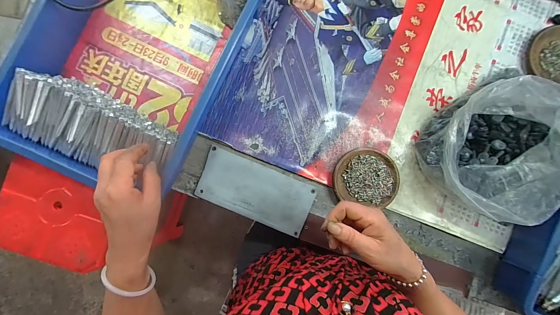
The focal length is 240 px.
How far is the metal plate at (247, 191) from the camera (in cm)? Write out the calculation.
Edge pixels: (203, 169), (308, 214)
True size ≈ 20.4 cm
Size in pixels = √((308 − 203)² + (214 − 169)²) = 114 px
Depth = focal length × true size / size in pixels = 240 × 20.4 / 114 = 42.9 cm
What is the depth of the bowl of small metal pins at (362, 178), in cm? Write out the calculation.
Edge pixels: (332, 178), (399, 178)
True size ≈ 12.2 cm
Size in pixels = 399 − 332 = 67 px
Depth = focal length × true size / size in pixels = 240 × 12.2 / 67 = 43.7 cm
